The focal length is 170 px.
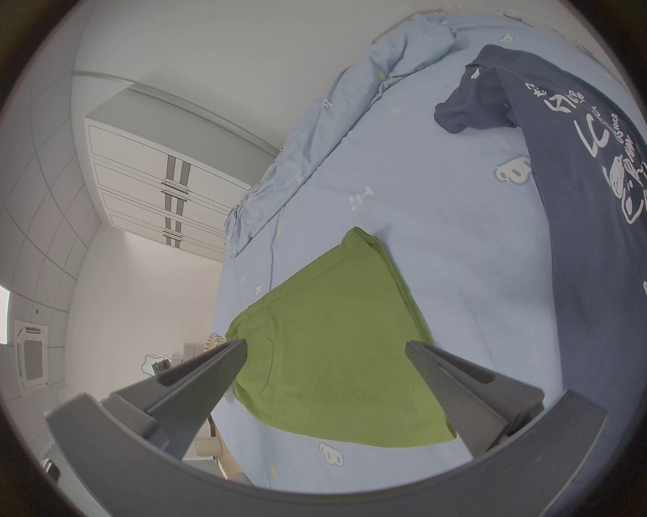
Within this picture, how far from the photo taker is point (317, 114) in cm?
45.7

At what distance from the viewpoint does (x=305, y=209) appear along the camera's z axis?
439mm

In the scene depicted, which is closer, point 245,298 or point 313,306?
point 313,306

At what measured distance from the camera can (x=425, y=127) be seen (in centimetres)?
22.1

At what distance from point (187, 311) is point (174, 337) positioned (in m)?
0.577

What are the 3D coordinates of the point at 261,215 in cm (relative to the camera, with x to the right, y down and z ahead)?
(-25.3, -17.5, 68.3)

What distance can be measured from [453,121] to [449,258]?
7.76 inches

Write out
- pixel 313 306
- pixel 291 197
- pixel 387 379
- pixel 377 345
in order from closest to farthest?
pixel 387 379, pixel 377 345, pixel 313 306, pixel 291 197

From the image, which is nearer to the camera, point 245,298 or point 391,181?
point 391,181

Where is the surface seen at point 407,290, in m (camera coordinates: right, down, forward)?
(0.095, 0.037, 0.184)

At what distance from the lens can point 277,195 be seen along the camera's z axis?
0.594 metres

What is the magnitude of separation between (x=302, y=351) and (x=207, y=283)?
12.675ft

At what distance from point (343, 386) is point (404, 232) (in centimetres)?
21.0

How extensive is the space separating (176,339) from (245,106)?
3.698m

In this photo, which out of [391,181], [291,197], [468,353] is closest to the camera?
[468,353]

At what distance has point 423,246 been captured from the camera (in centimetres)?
18.4

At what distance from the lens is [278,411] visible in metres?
0.235

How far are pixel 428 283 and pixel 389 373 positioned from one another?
0.104 meters

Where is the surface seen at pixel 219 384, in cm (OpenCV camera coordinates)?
(-4.7, 5.7, 6.1)

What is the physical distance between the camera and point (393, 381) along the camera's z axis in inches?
5.88

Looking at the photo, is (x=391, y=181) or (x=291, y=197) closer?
(x=391, y=181)

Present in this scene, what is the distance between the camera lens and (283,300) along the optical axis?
1.190 ft

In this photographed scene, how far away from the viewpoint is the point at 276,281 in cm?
43.5
